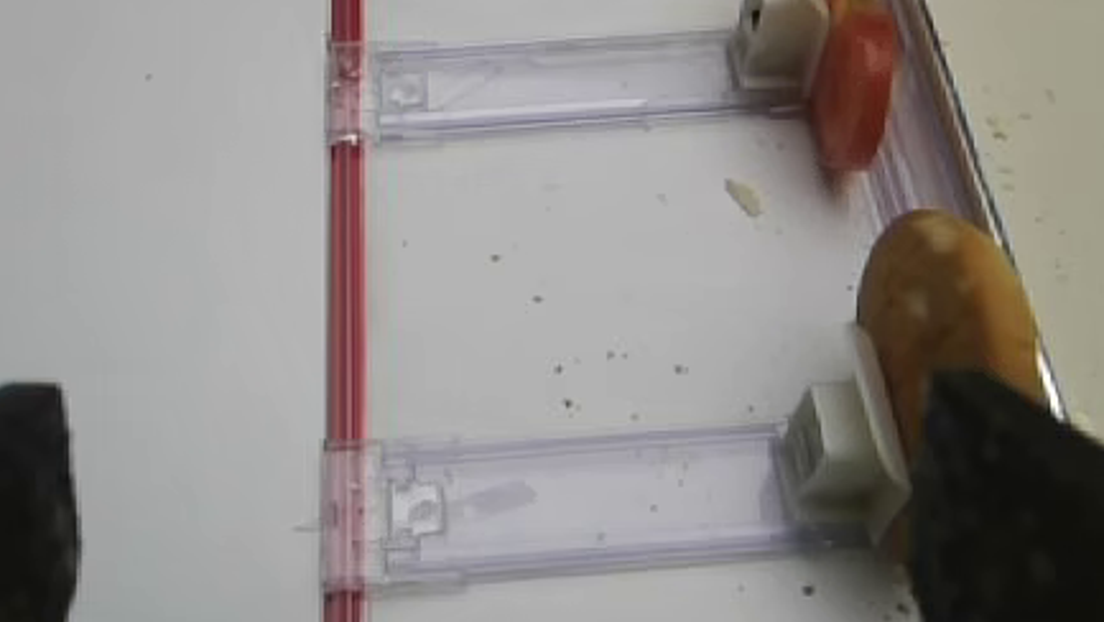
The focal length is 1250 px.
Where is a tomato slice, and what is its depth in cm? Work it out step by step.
Location: (850, 100)
Edges: (835, 170), (869, 7)
Size in the image = √((869 - 835)² + (170 - 7)²) = 167 px
Physical size ≈ 4.7 cm
Distance = focal length × physical size / size in the image = 1250 × 4.7 / 167 = 35.2 cm
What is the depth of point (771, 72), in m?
0.392
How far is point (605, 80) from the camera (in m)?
0.409
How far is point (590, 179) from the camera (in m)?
0.389
